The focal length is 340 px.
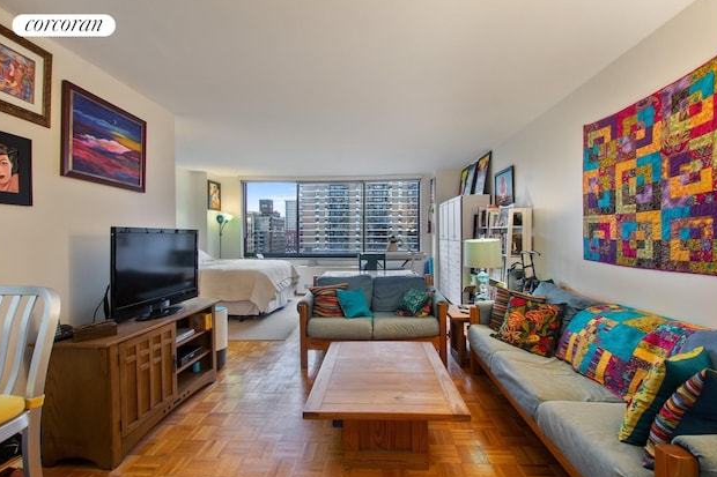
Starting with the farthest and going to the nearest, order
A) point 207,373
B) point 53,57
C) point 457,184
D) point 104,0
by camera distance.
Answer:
point 457,184
point 207,373
point 53,57
point 104,0

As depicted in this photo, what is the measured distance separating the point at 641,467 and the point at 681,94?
1.91 m

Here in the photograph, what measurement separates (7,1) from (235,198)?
5.62 m

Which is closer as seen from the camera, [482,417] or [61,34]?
[61,34]

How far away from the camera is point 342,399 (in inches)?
71.2

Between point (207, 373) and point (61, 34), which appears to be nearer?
point (61, 34)

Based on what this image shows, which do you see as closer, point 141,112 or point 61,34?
point 61,34

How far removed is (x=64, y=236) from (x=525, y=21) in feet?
10.2

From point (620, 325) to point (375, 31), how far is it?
2.27 meters

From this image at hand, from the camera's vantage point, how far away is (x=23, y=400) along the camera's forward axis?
1279mm

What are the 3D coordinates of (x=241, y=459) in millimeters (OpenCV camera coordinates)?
(-664, 1252, 1926)

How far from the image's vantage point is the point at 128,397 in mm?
1972

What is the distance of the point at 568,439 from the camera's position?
1.47 m

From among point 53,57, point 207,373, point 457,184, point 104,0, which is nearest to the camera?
point 104,0

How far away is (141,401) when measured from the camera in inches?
81.6

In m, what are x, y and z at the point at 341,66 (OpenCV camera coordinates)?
(-0.12, -1.23, 2.43)

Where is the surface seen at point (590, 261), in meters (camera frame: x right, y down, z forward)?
(1.85, 0.18, 2.70)

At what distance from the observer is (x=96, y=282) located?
249 cm

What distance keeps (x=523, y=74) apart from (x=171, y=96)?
2.89 m

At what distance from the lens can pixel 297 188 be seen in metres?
7.55

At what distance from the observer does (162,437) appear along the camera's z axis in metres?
2.15

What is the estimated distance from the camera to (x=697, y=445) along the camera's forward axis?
3.52 feet

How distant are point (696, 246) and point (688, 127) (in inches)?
25.4
